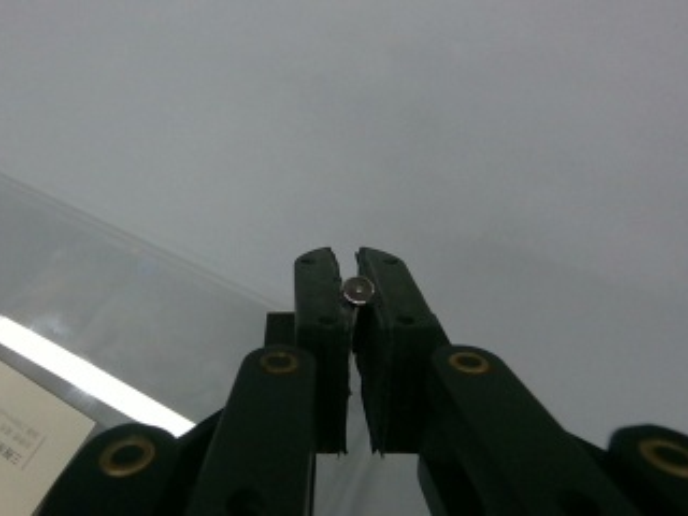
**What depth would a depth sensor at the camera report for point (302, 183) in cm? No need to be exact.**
About 16 cm.

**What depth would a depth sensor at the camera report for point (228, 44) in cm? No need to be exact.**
About 19 cm.

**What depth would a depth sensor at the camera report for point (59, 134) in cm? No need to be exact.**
About 17 cm.

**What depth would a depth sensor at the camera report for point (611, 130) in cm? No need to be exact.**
About 18 cm.

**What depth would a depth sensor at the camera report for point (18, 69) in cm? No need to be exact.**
About 18 cm.

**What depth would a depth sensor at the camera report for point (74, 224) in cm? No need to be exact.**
About 16 cm.

